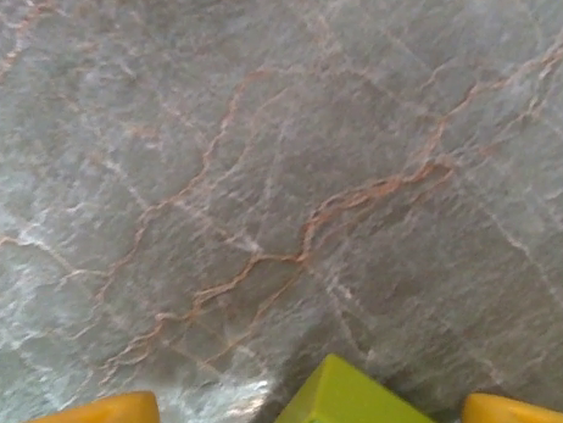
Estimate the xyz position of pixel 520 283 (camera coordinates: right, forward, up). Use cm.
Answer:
(4.2, 8.0, -1.3)

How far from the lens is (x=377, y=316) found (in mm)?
88

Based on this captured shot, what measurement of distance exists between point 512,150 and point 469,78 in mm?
14

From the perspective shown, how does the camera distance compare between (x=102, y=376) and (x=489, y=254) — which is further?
(x=102, y=376)

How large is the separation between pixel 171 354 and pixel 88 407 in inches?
0.84

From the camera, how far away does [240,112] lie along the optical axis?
8.6 centimetres

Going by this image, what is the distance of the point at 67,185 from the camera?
0.320 feet

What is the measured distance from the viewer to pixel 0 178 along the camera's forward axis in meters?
0.10

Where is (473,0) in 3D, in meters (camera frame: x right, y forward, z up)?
(0.030, 0.073, 0.033)

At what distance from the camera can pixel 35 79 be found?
0.09 m

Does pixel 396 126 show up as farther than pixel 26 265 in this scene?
No

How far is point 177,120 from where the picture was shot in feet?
0.29

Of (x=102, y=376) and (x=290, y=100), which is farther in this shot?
(x=102, y=376)

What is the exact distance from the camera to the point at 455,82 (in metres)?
0.08

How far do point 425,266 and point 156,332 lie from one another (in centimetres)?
5.7

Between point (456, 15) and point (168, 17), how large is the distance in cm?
4.8

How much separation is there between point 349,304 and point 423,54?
4.6 cm

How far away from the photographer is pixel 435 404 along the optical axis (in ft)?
0.29

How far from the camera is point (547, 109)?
0.242 ft

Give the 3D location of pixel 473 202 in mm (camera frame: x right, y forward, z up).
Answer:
(33, 79, 1)

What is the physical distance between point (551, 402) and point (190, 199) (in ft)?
0.26
